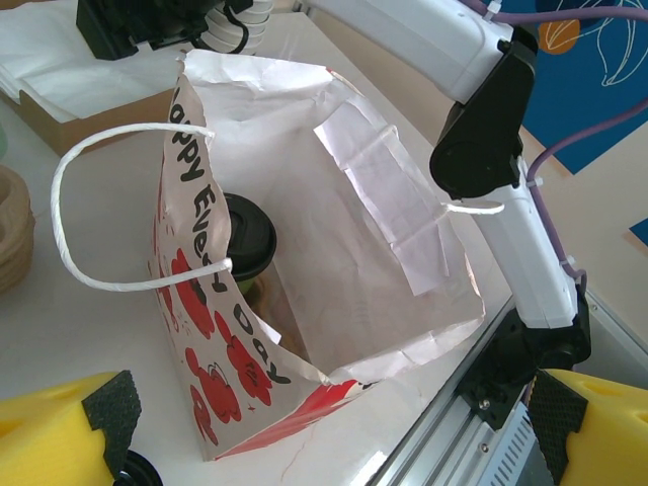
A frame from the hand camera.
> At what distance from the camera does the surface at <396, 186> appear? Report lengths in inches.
It's about 11.0 inches away.
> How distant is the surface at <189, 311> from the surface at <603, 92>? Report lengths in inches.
Estimated: 27.1 inches.
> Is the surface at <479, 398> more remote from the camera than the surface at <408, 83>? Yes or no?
No
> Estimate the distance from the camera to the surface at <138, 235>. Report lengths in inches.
17.3 inches.
